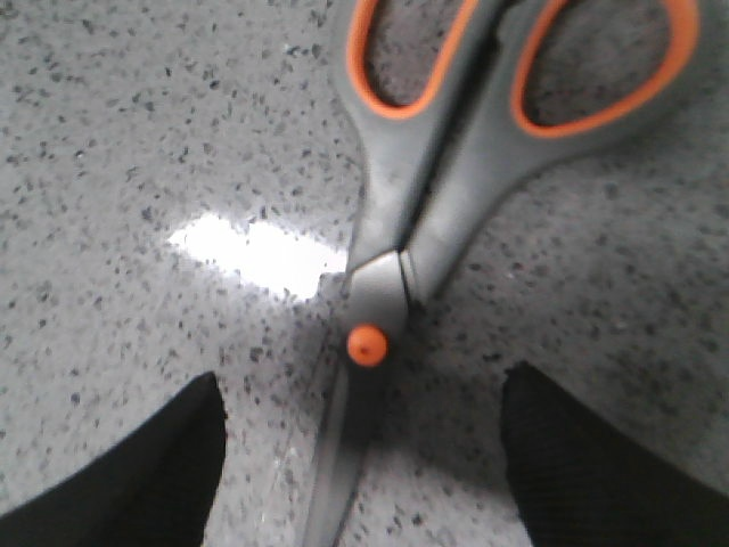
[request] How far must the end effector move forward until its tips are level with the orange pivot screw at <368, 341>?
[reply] I'd say 25 millimeters.
